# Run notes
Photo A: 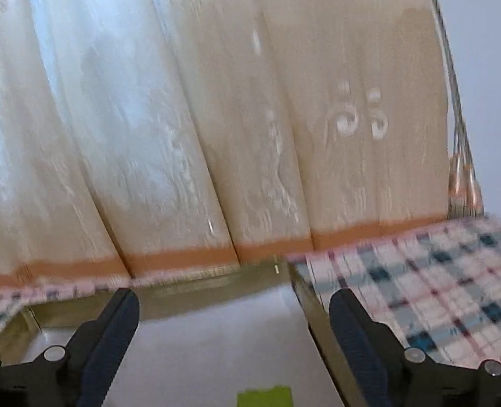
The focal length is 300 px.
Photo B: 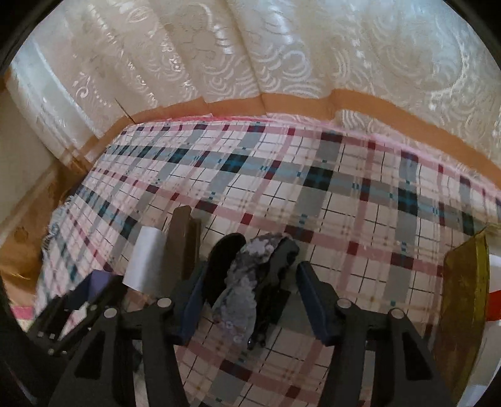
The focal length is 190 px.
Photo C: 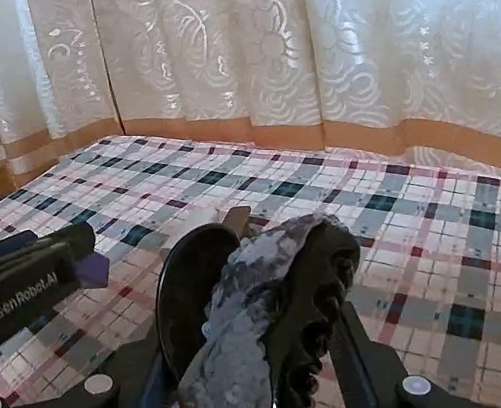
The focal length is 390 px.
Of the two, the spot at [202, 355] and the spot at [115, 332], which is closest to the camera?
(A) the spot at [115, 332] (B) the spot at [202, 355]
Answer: B
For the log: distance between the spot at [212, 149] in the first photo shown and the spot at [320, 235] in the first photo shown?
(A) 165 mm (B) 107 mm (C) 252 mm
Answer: A
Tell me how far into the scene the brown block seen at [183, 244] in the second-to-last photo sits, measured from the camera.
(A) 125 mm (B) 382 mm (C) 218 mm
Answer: A
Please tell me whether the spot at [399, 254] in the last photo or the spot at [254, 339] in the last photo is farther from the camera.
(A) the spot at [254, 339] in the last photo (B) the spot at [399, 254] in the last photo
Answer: B
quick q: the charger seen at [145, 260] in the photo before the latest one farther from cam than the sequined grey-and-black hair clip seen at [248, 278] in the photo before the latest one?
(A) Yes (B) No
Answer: A
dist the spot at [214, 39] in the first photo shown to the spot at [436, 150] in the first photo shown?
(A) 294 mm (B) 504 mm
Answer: A
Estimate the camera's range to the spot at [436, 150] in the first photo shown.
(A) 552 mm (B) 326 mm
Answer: B
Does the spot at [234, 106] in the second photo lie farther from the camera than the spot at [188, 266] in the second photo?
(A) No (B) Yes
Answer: B
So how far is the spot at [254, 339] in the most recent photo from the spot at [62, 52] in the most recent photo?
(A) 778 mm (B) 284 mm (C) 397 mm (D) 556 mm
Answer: D
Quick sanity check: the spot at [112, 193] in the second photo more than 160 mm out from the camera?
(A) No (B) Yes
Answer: B
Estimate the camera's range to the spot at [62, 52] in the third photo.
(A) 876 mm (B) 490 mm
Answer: B
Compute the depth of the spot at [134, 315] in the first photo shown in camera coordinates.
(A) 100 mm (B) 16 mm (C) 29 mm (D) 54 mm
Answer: A
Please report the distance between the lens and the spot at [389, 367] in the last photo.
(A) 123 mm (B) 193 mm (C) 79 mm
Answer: C
